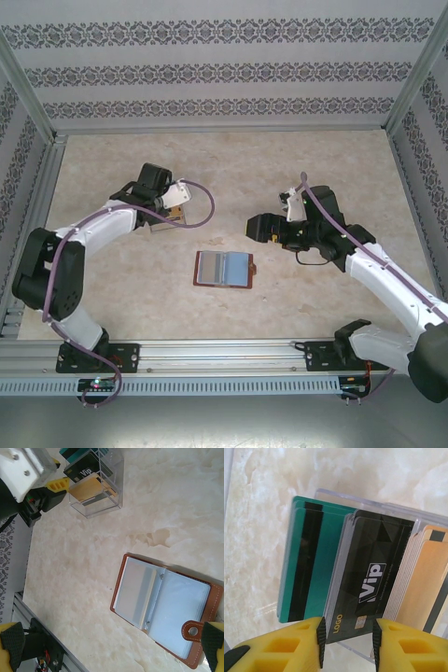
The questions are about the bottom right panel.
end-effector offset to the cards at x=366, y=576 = right by 11 millimetres; up by 7 millimetres; forward by 36 millimetres
